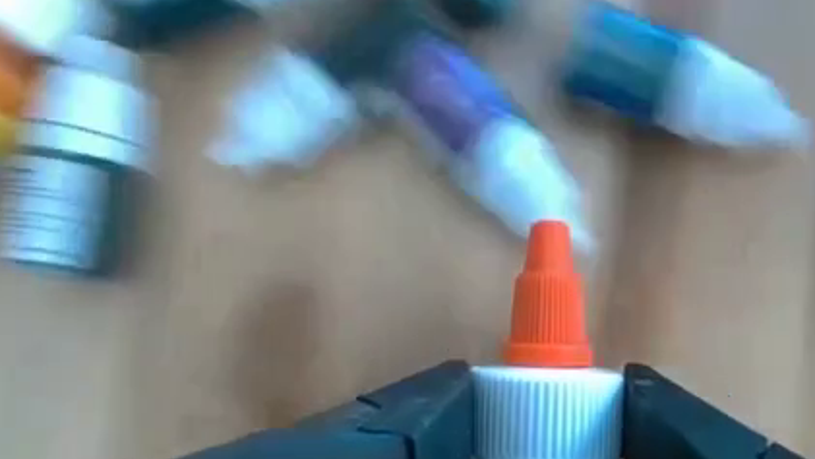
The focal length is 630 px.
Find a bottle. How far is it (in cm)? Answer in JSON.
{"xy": [645, 70], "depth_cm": 12.4}
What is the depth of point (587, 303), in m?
0.134
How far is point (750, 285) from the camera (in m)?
0.133
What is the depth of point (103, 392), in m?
0.136
